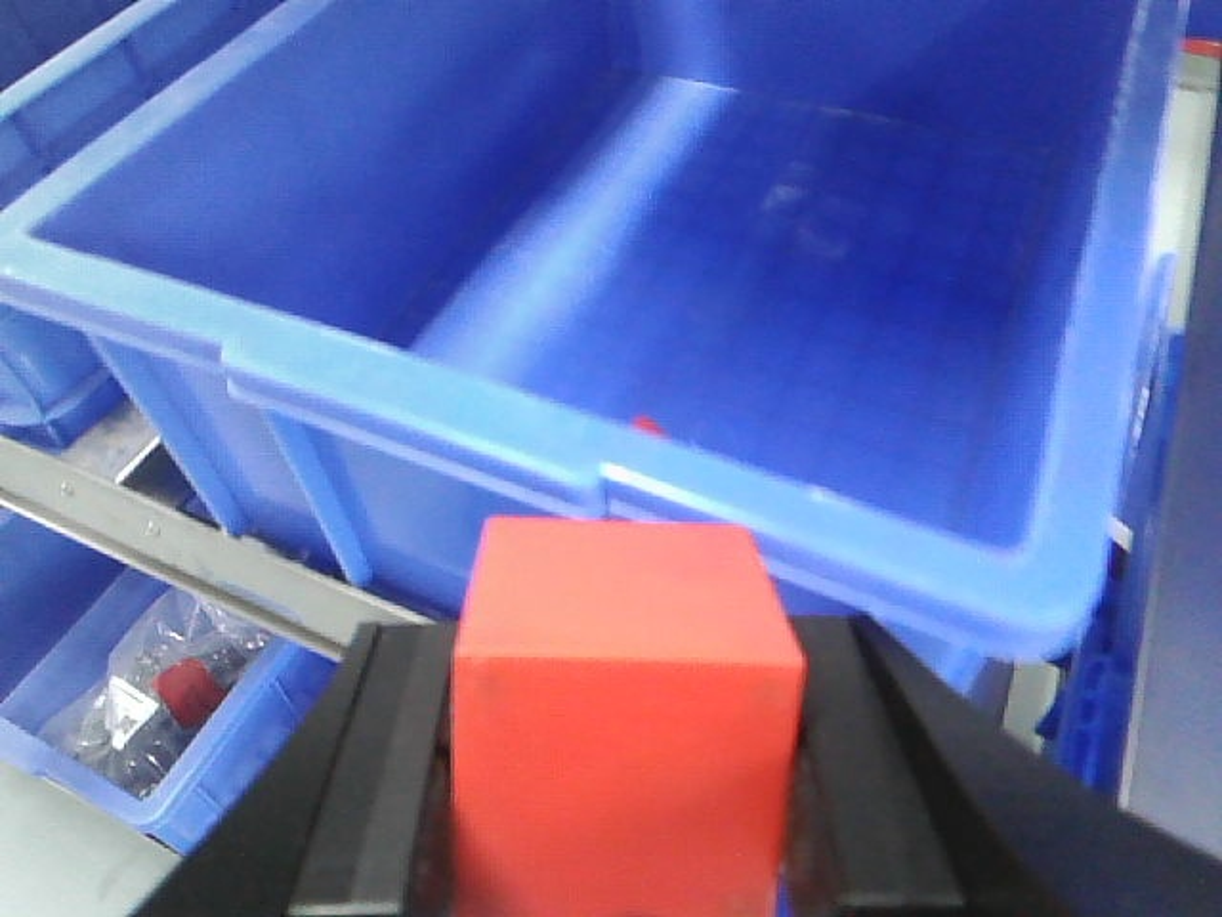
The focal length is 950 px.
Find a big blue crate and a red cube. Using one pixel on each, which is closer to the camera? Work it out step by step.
Big blue crate: at (396, 258), depth ≈ 51.0 cm
Red cube: at (631, 663), depth ≈ 8.8 cm
Depths: 8.8 < 51.0
Closer: red cube
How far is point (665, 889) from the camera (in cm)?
10.0
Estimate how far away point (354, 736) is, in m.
0.091
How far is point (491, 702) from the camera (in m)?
0.089
